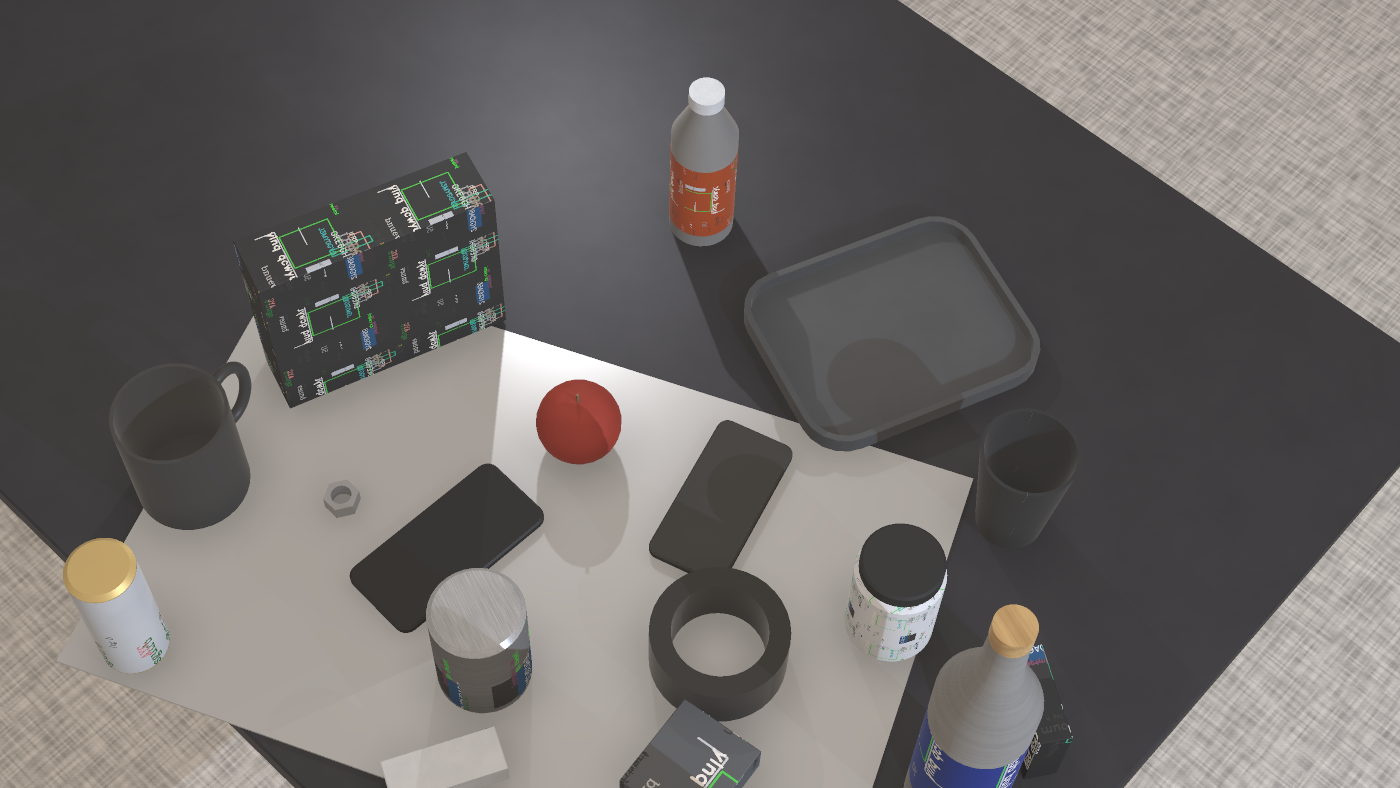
sensor-to-jar at pixel (895, 592) distance:
1.5 metres.
sensor-to-nut at pixel (338, 490) distance:
1.7 metres.
depth reading for the phone at pixel (721, 499):
1.7 metres.
Distance (the nut at pixel (338, 490), the jar at pixel (895, 592)):
0.5 metres.
dist the can at pixel (480, 639) to the phone at pixel (721, 499):
0.3 metres.
